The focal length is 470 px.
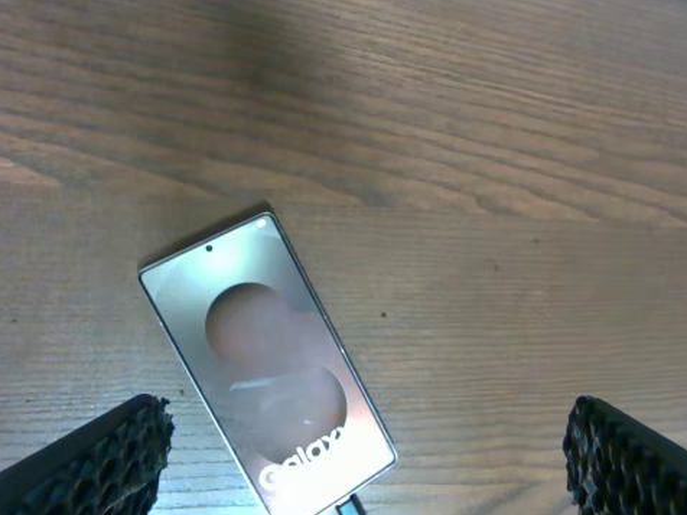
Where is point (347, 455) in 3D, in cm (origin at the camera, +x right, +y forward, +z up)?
(0.2, 27.5, -11.6)

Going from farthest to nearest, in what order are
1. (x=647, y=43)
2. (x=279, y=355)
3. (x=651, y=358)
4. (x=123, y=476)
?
1. (x=647, y=43)
2. (x=651, y=358)
3. (x=279, y=355)
4. (x=123, y=476)

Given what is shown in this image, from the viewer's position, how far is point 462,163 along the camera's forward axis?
1.030 ft

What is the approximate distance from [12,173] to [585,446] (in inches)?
10.86

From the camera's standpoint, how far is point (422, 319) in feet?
0.972

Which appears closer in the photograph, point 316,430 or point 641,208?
point 316,430

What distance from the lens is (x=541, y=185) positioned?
330mm

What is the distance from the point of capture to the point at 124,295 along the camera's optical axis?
25.2cm

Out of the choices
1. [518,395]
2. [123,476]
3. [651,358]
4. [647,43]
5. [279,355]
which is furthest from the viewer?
[647,43]

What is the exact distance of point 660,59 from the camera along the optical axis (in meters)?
0.374

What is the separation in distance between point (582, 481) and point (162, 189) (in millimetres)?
240

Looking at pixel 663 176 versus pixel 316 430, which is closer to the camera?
pixel 316 430

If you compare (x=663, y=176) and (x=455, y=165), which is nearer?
(x=455, y=165)

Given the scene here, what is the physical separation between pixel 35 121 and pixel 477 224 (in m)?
0.261

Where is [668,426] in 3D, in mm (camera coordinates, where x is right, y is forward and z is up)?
(252, 344, -131)

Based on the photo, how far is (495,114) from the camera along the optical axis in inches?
12.77

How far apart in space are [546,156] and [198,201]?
24.2cm

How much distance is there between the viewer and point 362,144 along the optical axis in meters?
0.295

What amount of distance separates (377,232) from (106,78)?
17.4 centimetres

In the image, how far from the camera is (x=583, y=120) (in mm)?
346

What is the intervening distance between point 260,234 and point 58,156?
11.0cm

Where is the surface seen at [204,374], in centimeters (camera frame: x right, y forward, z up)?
(-7.5, 25.9, -6.3)

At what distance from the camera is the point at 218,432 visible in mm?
259
